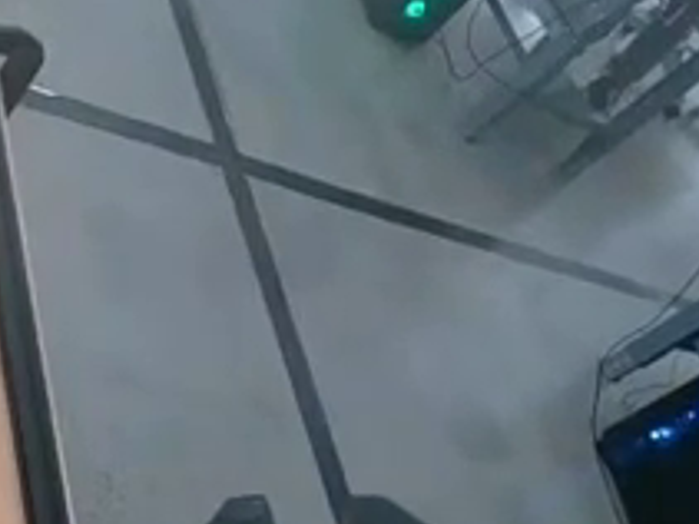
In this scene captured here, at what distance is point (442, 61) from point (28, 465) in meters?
3.732

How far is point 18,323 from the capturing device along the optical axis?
72.7cm

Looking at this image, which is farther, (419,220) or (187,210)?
(419,220)

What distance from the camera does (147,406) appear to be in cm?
210.7

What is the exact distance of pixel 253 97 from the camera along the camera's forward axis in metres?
3.129

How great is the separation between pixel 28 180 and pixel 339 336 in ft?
2.939

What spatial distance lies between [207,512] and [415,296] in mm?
1207

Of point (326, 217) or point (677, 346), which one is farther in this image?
point (677, 346)

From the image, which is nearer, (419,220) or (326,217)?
(326,217)

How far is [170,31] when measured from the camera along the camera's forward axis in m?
3.023

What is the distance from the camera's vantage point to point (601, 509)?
10.316 ft

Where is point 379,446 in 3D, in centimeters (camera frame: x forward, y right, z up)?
(258.0, 6.5, -44.4)

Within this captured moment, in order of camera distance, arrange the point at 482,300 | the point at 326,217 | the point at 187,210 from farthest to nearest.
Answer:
the point at 482,300
the point at 326,217
the point at 187,210

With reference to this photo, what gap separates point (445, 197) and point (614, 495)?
1.078m

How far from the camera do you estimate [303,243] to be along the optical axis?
2.855 metres

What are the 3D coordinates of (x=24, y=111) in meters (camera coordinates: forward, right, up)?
(2.398, -0.745, 0.347)

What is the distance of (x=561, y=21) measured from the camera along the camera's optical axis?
3764 millimetres

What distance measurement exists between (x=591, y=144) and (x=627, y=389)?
128.9cm

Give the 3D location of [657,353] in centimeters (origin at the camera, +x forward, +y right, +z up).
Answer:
(355.6, 95.9, -29.8)

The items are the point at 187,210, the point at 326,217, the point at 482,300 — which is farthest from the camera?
the point at 482,300

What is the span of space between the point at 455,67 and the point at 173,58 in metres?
1.593

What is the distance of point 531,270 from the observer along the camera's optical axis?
3.701m

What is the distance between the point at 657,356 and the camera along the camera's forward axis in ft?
11.662
